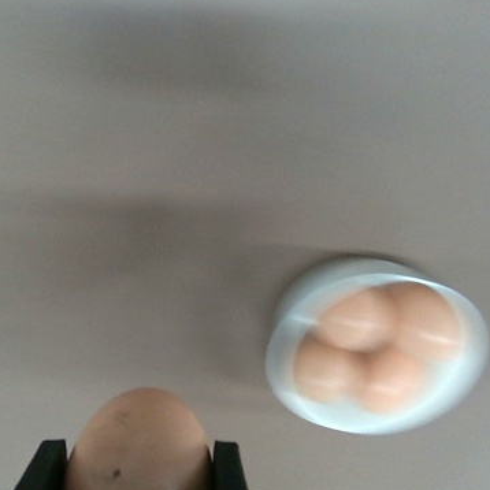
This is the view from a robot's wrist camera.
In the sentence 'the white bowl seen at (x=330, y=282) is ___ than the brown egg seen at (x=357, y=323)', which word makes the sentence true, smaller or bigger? bigger
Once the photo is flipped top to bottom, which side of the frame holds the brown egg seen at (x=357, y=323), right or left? right
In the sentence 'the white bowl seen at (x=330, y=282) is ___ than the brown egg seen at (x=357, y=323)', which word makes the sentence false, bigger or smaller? smaller
